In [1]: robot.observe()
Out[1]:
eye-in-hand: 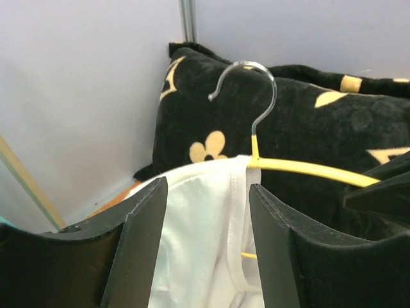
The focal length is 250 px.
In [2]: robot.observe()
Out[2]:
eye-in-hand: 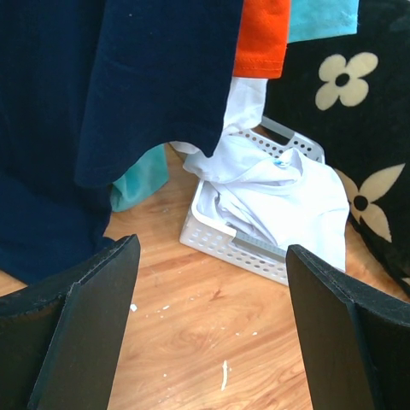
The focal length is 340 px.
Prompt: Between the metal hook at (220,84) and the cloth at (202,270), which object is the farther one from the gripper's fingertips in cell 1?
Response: The metal hook

